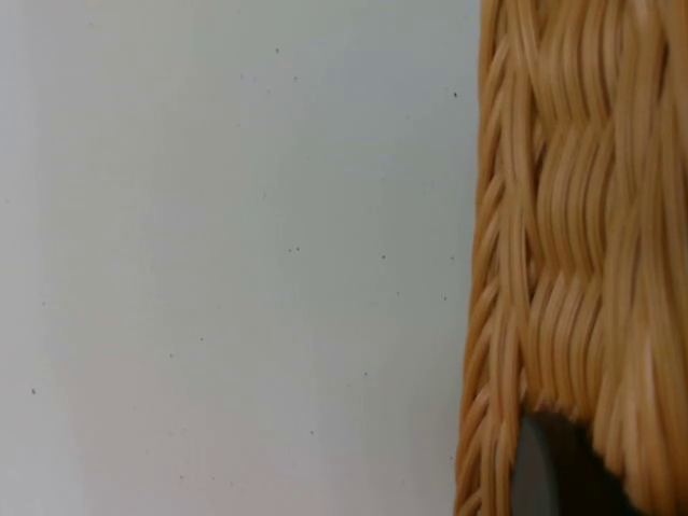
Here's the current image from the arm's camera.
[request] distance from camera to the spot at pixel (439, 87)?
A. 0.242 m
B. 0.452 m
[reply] A
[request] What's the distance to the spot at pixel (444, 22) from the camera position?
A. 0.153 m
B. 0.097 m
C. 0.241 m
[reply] C
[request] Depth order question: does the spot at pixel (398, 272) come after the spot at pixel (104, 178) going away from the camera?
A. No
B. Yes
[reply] B
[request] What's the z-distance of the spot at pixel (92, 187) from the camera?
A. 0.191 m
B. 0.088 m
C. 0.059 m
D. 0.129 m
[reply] A
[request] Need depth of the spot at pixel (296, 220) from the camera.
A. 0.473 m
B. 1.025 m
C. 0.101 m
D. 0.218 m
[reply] D
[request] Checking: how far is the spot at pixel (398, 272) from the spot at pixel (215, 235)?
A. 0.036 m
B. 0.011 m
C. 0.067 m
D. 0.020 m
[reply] C
